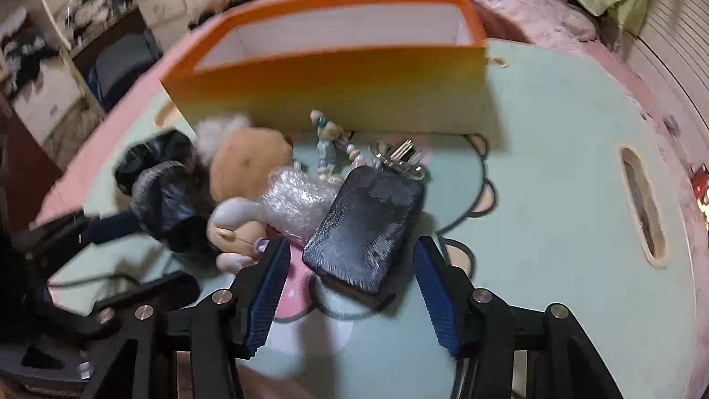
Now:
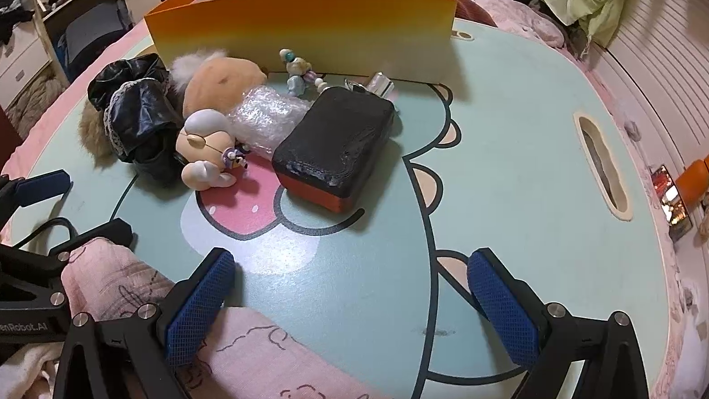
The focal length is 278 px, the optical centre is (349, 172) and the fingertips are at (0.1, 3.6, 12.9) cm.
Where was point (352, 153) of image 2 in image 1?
[379, 253]
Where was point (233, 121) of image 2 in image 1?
[262, 209]
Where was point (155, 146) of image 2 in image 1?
[184, 243]
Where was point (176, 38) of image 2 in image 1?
[196, 100]
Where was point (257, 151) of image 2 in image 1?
[288, 238]
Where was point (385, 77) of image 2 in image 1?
[415, 147]
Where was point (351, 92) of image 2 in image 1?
[379, 173]
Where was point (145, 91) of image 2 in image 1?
[168, 182]
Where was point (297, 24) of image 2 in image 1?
[321, 83]
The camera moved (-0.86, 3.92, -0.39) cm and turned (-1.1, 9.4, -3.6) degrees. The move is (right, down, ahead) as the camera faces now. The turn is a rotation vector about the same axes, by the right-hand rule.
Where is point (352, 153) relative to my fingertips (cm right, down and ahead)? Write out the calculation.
Same point in image 1: (379, 253)
Lens distortion: small
With the camera's turn undone = (379, 253) rotated by (1.1, -9.4, 3.6) degrees = (328, 247)
Disparity in y = 247 - 153 = 94 px
Pixels from centre = 247 - 172 = 75 px
Depth = (focal length · move down - pixels from centre · move ahead) / disparity = (278 · 3.92 - 75 · (-0.39)) / 94 = (1089.76 - (-29.25)) / 94 = 1119.01 / 94 = 11.9 cm
Right of the camera = (x - centre x) · depth / focal length = (352 - 349) · 11.9 / 278 = 0.1 cm
Down from the camera = (y - centre y) · depth / focal length = (153 - 172) · 11.9 / 278 = -0.8 cm
Offset = (right, down, depth) - fingertips = (0.1, -0.8, 11.9) - (0.1, 3.6, 12.9) = (0.0, -4.4, -1.0) cm
Is that point where the fingertips would close? no
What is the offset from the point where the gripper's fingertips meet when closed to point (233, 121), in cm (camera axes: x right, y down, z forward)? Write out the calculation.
Same point in image 1: (262, 209)
Lens distortion: small
With the camera's turn undone = (262, 209) rotated by (1.1, -9.4, 3.6) degrees = (207, 199)
Disparity in y = 199 - 121 = 78 px
Pixels from centre = 199 - 172 = 27 px
Depth = (focal length · move down - pixels from centre · move ahead) / disparity = (278 · 3.92 - 27 · (-0.39)) / 78 = (1089.76 - (-10.53)) / 78 = 1100.29 / 78 = 14.1 cm
Right of the camera ≈ -6.3 cm
Down from the camera ≈ -2.8 cm
Offset = (right, down, depth) - fingertips = (-6.3, -2.8, 14.1) - (0.1, 3.6, 12.9) = (-6.4, -6.4, 1.2) cm
Is that point where the fingertips would close? no
